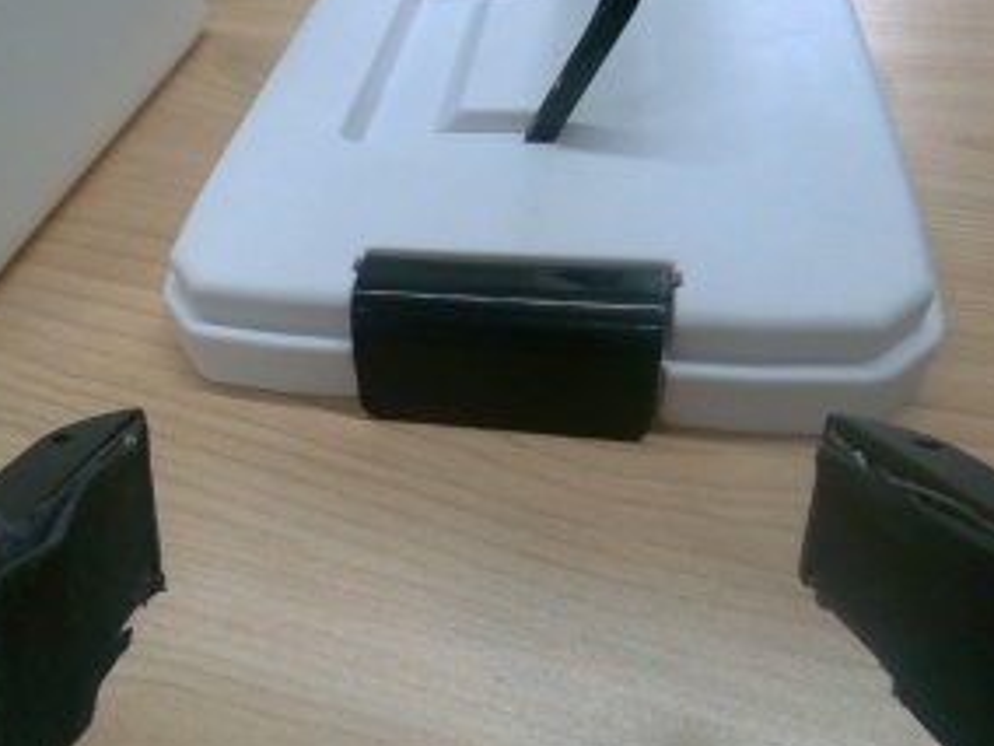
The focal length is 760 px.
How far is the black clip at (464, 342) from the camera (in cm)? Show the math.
Physical size ≈ 6.6 cm
Edge pixels: (353, 338), (661, 351)
Size in pixels = sqrt((661 - 353)^2 + (351 - 338)^2) = 308 px
Depth = focal length * physical size / size in pixels = 760 * 6.6 / 308 = 16.3 cm
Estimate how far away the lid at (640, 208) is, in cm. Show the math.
Physical size ≈ 17.0 cm
Edge pixels: (194, 208), (915, 208)
Size in pixels = 915 - 194 = 721 px
Depth = focal length * physical size / size in pixels = 760 * 17.0 / 721 = 17.9 cm
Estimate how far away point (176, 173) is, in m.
0.261
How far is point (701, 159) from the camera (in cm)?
18.4
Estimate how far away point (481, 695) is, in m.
0.142
